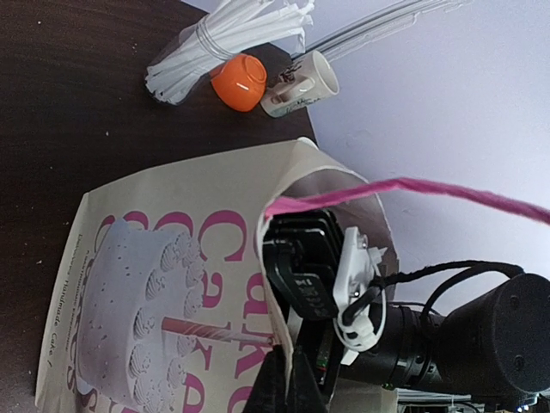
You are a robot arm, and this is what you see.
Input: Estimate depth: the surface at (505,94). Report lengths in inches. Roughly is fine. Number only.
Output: 19
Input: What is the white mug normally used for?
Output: It is normally used for drinking beverages such as tea or coffee.
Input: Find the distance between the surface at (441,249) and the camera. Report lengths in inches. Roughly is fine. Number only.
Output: 24
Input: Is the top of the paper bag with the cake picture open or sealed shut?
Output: It is open.
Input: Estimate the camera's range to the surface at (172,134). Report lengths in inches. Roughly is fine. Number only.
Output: 14
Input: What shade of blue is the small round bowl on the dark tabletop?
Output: The small bowl isn't blue; it is orange.
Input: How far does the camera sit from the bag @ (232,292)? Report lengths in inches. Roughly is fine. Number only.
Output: 5
